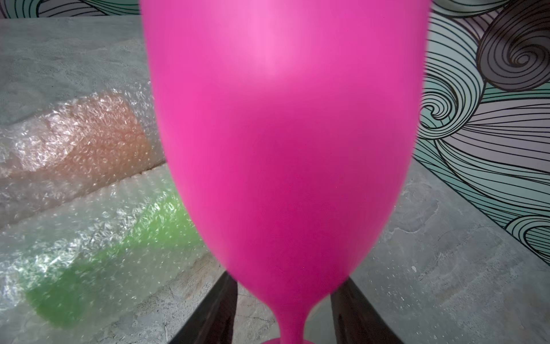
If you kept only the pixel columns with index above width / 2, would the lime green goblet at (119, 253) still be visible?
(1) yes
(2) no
(2)

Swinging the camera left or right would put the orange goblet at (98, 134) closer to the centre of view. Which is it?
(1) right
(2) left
(2)

